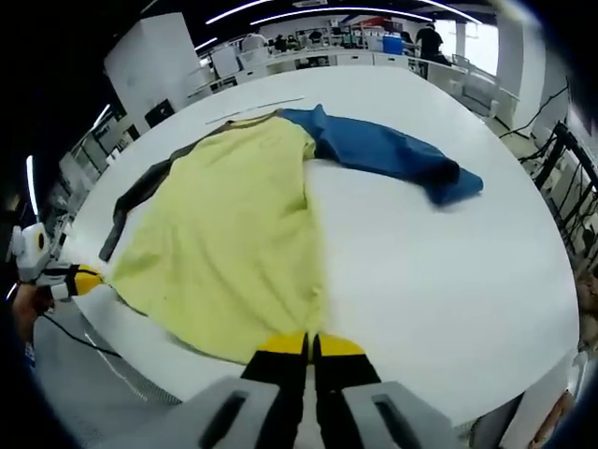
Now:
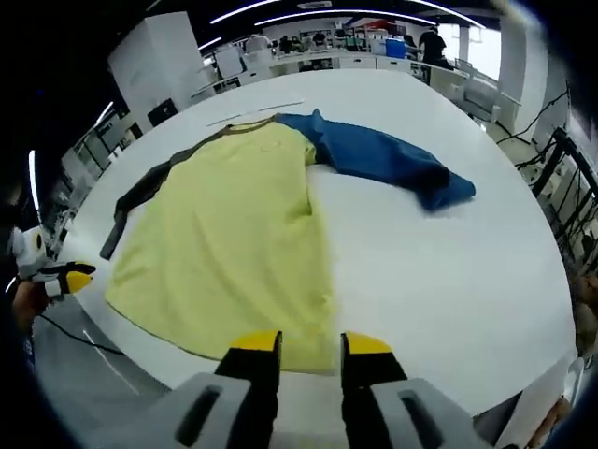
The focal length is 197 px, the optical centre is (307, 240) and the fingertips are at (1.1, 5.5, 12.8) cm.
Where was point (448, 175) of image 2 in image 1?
[458, 169]
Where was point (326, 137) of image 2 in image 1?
[328, 131]
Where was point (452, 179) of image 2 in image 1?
[461, 173]
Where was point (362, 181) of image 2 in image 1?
[367, 176]
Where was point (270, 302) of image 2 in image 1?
[264, 297]
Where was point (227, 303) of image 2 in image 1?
[224, 300]
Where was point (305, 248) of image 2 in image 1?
[299, 242]
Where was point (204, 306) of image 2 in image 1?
[201, 304]
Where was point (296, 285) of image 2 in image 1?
[289, 279]
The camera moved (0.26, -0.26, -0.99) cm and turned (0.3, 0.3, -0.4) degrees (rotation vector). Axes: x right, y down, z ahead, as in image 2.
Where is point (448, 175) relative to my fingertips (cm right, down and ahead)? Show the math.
In image 1: (458, 169)
Lens distortion: too large to triangulate
Depth by eye: about 15.3 cm
Right of the camera: about 14.2 cm
Down from the camera: about -6.6 cm
From the fingertips = (right, down, depth) - fingertips = (14.2, -6.6, 15.3) - (1.1, 5.5, 12.8) = (13.1, -12.1, 2.5) cm
Would the fingertips close on that exact spot? no
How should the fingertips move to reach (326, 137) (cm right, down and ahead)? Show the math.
In image 1: (328, 131)
Lens distortion: too large to triangulate
Depth by eye: about 26.3 cm
Right of the camera: about 2.8 cm
Down from the camera: about -15.4 cm
From the fingertips = (right, down, depth) - fingertips = (2.8, -15.4, 26.3) - (1.1, 5.5, 12.8) = (1.7, -20.9, 13.5) cm
Would the fingertips close on that exact spot? no
